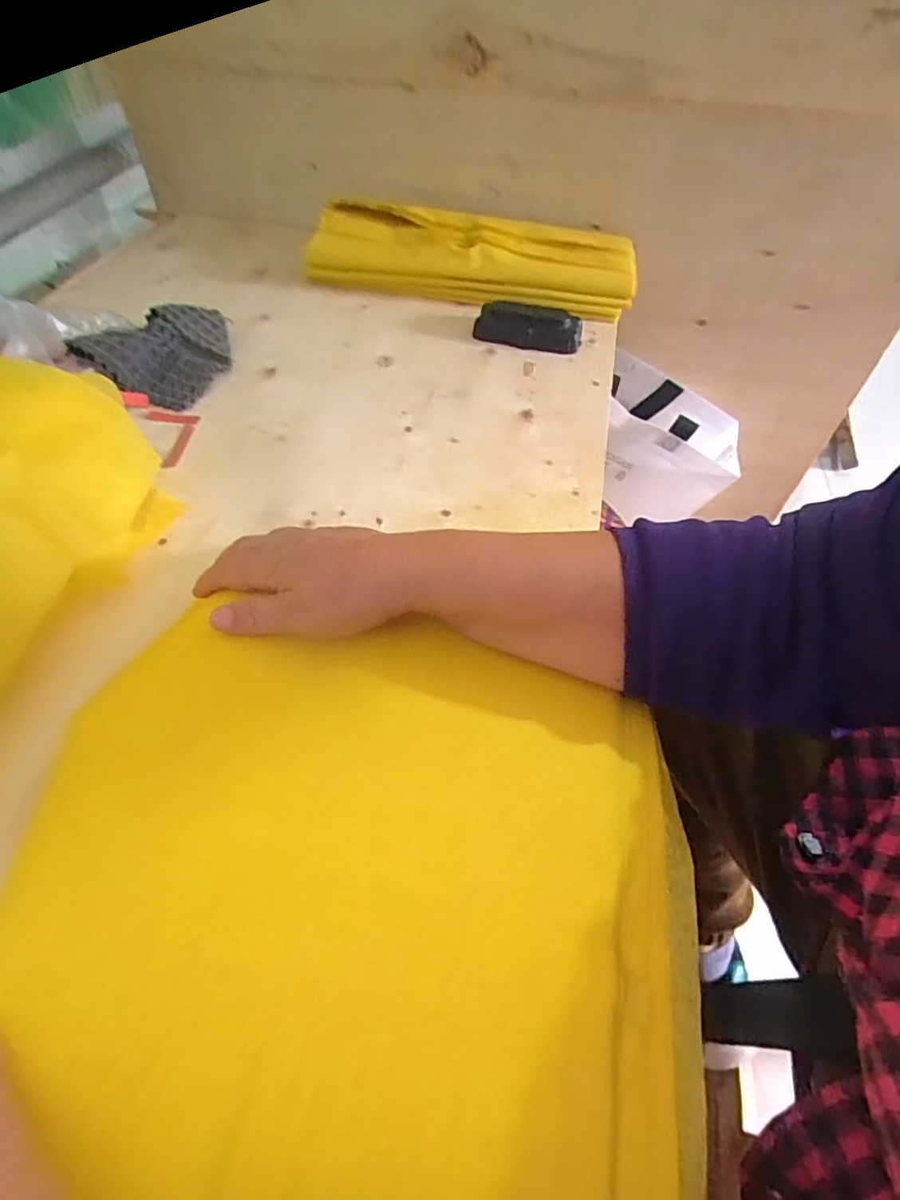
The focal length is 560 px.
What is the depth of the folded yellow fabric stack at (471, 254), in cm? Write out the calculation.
Edges: (309, 237), (638, 281)
Actual size ≈ 38.5 cm
Size in the image = sqrt((638 - 309)^2 + (281 - 237)^2) = 332 px
Depth = focal length * actual size / size in the image = 560 * 38.5 / 332 = 64.9 cm
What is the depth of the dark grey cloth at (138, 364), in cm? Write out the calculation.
Edges: (67, 354), (231, 354)
Actual size ≈ 15.6 cm
Size in the image = 231 - 67 = 164 px
Depth = focal length * actual size / size in the image = 560 * 15.6 / 164 = 53.3 cm
